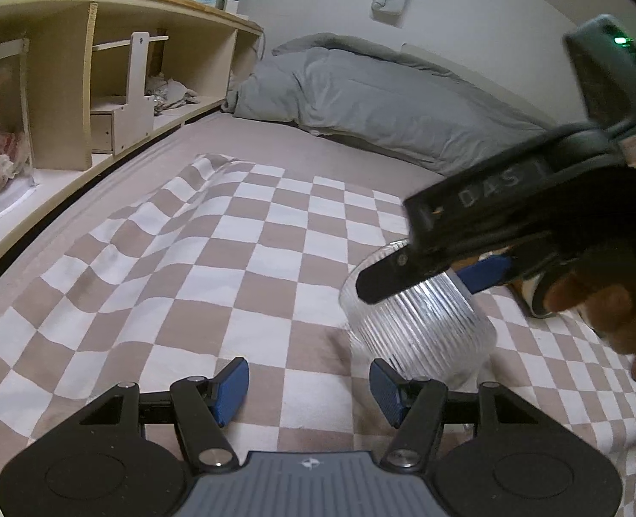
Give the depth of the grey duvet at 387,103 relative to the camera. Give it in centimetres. ~89.0cm.
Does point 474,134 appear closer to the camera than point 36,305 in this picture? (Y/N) N.
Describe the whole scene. A bed with a checkered cover and grey bedding at its far end fills most of the view, with a wooden shelf unit along the left side. Black gripper parts with blue pads are in the foreground, and another black device reaches in from the right beside a clear ribbed container.
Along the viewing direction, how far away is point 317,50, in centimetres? ~92.8cm.
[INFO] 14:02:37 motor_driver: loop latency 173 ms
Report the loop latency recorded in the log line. The recorded loop latency is 173 ms.
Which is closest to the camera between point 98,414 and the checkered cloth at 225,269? Point 98,414.
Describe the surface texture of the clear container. The clear container has a ribbed surface with fine parallel ridges.
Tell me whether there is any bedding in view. Yes, there is bedding in view.
